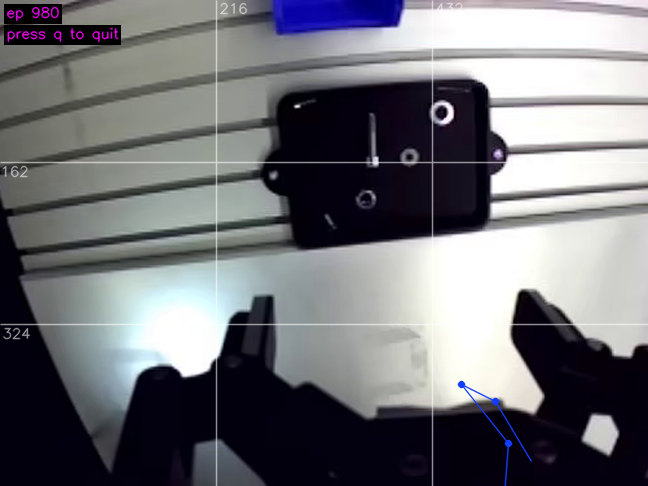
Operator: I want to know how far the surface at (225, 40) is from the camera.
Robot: 42.4 centimetres
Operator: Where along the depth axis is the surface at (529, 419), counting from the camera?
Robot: 9.3 centimetres
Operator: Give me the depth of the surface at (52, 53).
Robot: 41.4 centimetres
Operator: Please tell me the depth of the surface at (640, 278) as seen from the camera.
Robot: 53.1 centimetres
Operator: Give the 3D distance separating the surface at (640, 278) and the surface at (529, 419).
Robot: 56.4 centimetres
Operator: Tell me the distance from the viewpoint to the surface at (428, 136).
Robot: 46.3 centimetres
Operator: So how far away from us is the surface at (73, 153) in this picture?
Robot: 46.5 centimetres
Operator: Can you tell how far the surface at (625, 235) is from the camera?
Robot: 50.7 centimetres
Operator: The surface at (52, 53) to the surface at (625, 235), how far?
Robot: 65.6 centimetres
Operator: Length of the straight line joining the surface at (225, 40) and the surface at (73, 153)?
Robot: 19.9 centimetres
